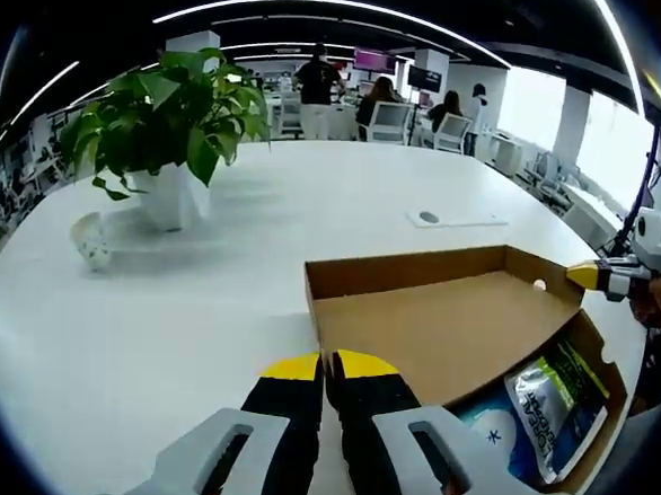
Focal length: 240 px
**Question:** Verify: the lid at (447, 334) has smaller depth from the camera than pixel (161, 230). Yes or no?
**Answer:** yes

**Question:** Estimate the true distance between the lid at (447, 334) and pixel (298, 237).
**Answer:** That's roughly 0.259 meters.

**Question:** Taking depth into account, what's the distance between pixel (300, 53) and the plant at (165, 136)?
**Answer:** Roughly 6.779 meters.

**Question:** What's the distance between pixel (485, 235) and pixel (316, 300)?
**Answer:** It comes to 0.391 meters.

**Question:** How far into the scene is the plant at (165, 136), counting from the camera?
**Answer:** Depth: 0.231 meters.

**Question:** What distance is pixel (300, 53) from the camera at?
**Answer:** About 4.759 meters.

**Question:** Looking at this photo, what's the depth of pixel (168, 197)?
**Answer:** 0.312 meters from the camera.

